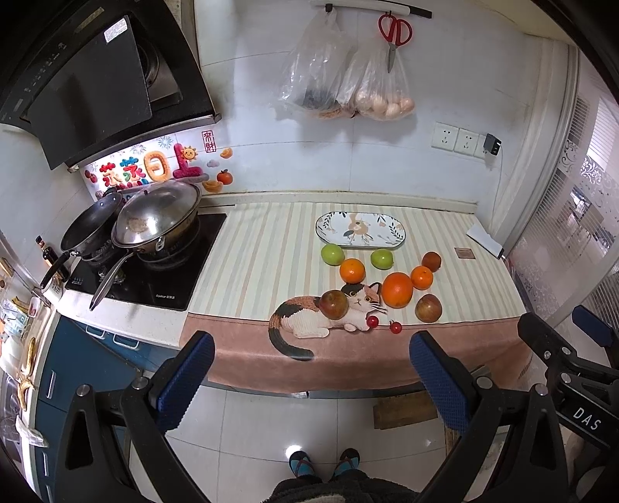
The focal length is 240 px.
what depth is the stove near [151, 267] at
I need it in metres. 0.633
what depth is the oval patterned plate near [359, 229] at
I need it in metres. 0.734
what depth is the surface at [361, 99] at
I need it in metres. 0.489
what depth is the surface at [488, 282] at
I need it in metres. 0.590
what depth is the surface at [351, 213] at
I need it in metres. 0.761
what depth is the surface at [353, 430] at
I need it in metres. 0.962
